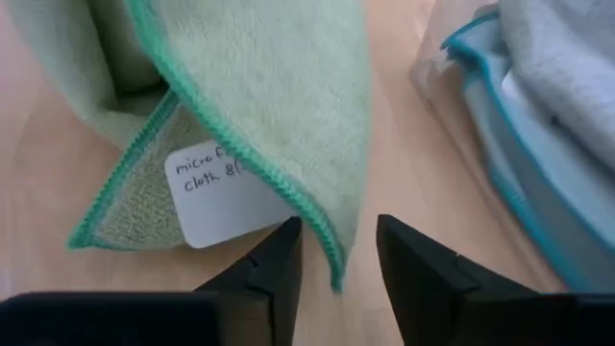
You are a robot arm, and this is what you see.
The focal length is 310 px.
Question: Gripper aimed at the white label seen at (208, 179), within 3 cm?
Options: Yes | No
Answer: No

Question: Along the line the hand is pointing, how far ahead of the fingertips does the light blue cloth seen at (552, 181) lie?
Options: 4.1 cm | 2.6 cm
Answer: 4.1 cm

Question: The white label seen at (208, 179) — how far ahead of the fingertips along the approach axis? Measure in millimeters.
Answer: 11 mm.

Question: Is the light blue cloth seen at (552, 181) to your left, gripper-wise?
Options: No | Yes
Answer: No

